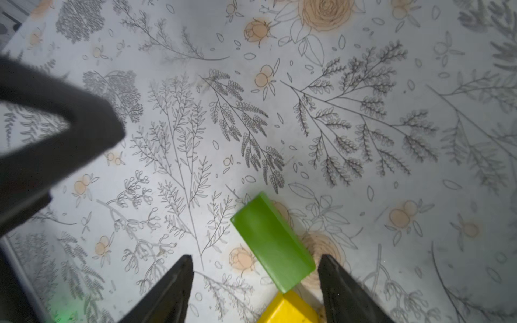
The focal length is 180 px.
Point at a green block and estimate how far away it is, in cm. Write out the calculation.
Pixel: (286, 259)
Edge pixels: (255, 255), (291, 229)
Apparent size = sqrt((291 - 255)**2 + (255 - 229)**2) = 44 px
Physical size ~ 3.0 cm
Distance = focal length * physical size / apparent size = 180 * 3.0 / 44 = 12.3 cm
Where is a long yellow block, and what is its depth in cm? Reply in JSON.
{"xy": [288, 308], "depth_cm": 12.3}
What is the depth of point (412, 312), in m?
0.123
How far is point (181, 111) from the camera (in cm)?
15.6
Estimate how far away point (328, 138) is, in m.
0.136
